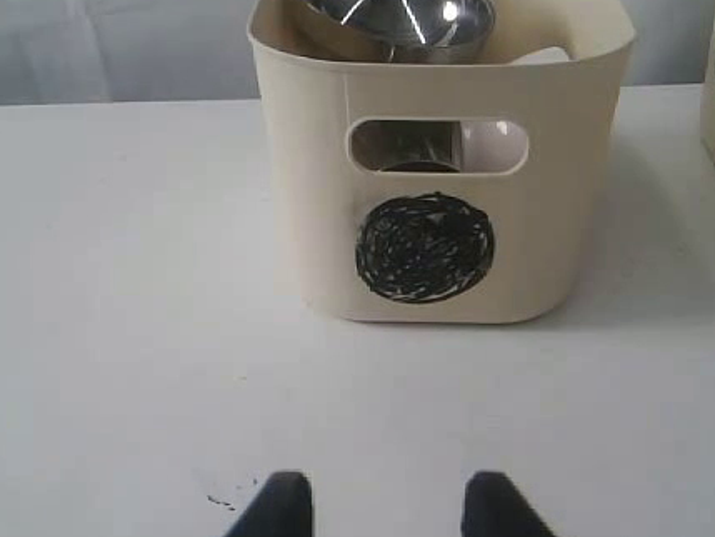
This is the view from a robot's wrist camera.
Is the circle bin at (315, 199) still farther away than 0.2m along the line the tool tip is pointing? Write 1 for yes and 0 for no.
1
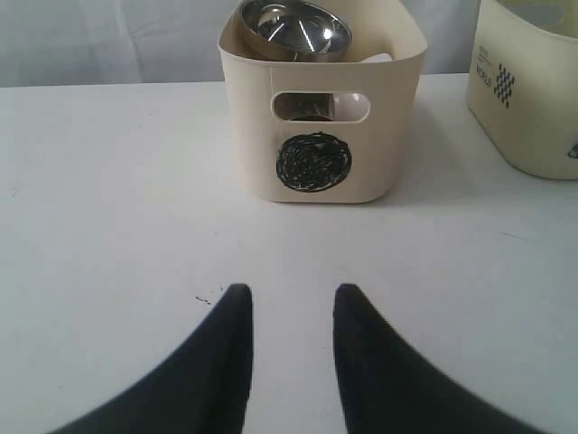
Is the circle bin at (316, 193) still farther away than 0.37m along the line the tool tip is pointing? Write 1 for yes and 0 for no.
0
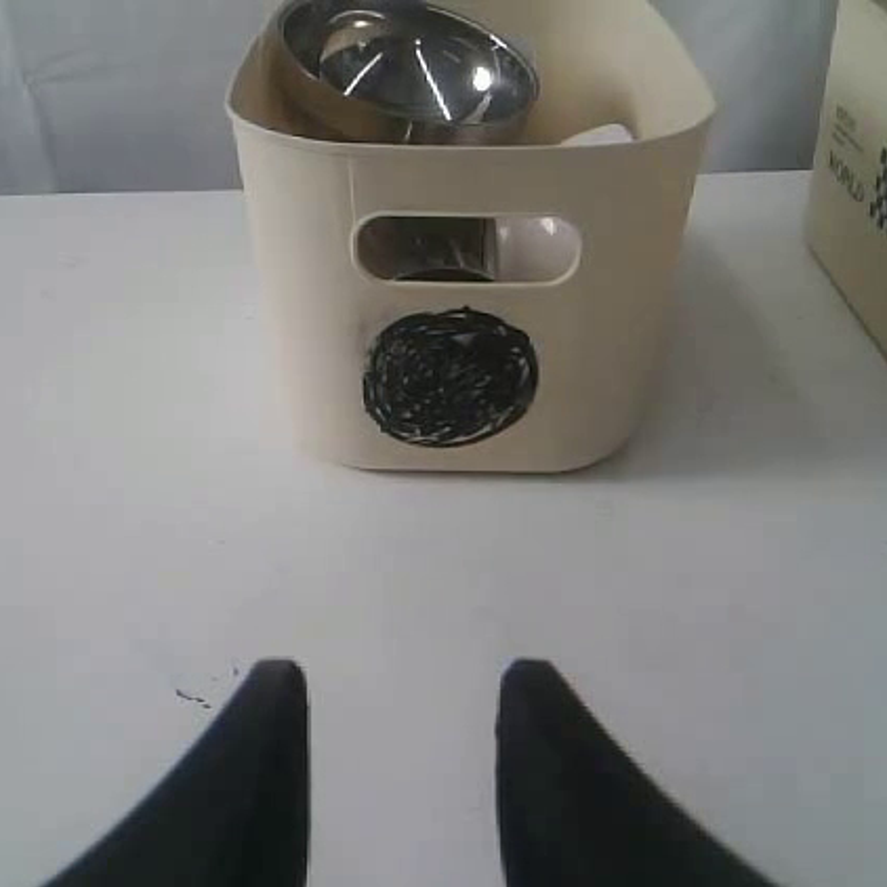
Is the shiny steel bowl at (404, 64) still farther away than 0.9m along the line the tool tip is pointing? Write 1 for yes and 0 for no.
0
